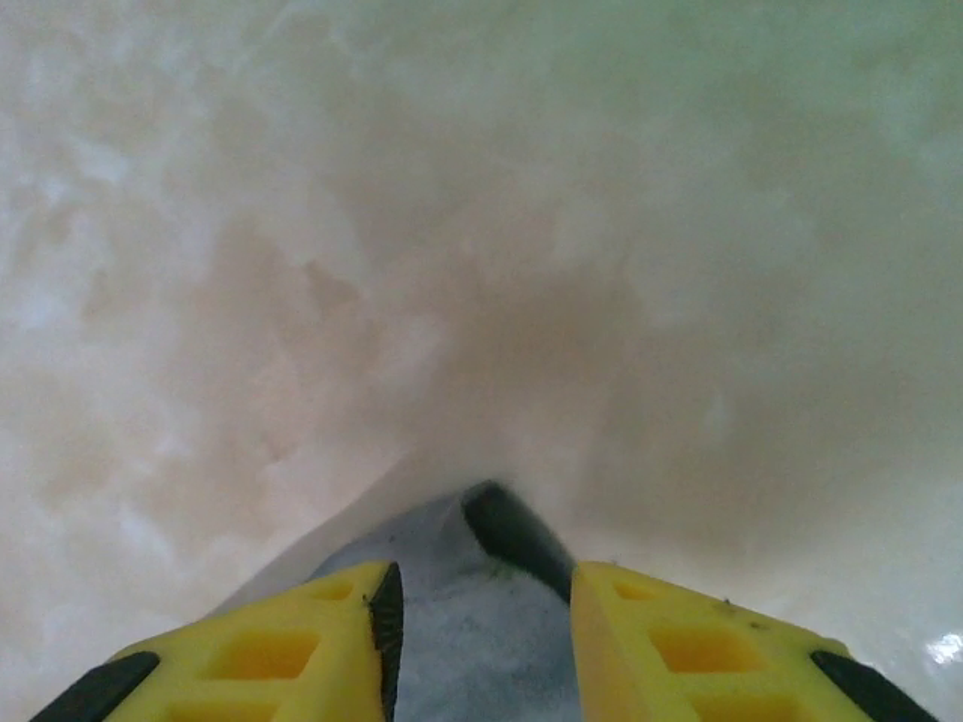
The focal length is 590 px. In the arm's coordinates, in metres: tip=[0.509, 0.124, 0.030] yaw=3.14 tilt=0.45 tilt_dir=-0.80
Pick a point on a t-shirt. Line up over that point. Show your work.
T-shirt: pixel (476, 647)
Going straight down, the gripper lands at: (509, 553)
Error right in the picture ≈ -0.007 m
Error up in the picture ≈ -0.020 m
Picture right, in the arm's axes = (cos(yaw), sin(yaw)) = (cos(3.14), sin(3.14)) = (-1.000, 0.002)
Picture up, in the arm's axes = (-sin(yaw), cos(yaw)) = (-0.002, -1.000)
Move = error right * picture right + error up * picture up = -0.007 * (-1.000, 0.002) + (-0.020) * (-0.002, -1.000) = (0.007, 0.020) m
New position = tip + move = (0.509, 0.124) + (0.007, 0.020) = (0.516, 0.144) m
Distance to move = sqrt(0.007^2 + 0.020^2) = 0.021 m
Lined up already (within 0.02 m)? 0.021 >= 0.02, so no
